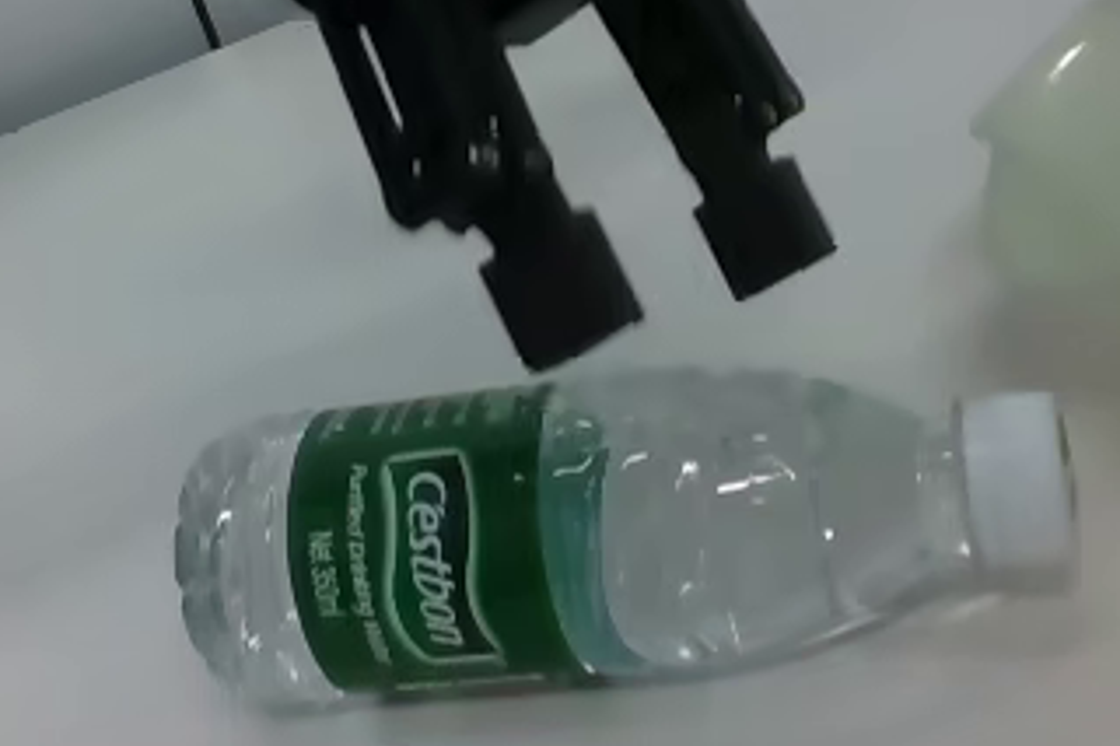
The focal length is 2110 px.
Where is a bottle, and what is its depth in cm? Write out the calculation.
Location: (603, 527)
Opposite edges: (172, 567), (1071, 485)
Apparent size = √((1071 - 172)² + (567 - 485)²) = 903 px
Physical size ≈ 18.0 cm
Depth = focal length · physical size / apparent size = 2110 · 18.0 / 903 = 42.1 cm
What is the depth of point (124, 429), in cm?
59.8
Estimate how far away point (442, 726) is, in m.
0.441
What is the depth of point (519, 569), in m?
0.409
